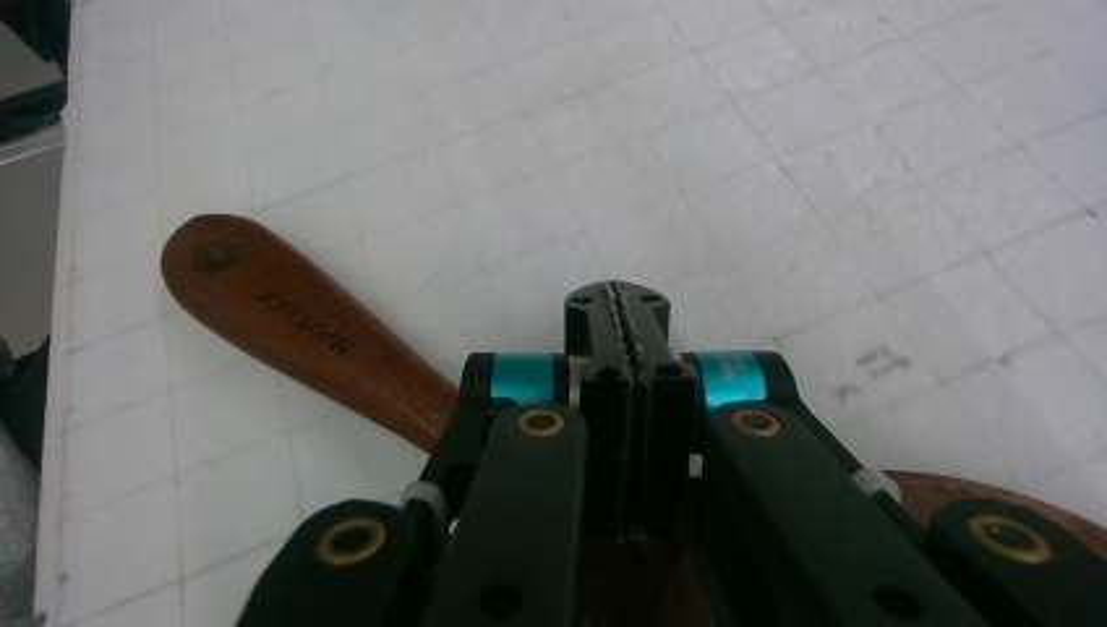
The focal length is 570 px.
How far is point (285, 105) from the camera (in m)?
0.156
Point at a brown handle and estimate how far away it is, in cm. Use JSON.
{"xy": [301, 325], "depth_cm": 11.5}
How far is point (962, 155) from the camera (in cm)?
12.3
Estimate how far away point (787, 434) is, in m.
0.066
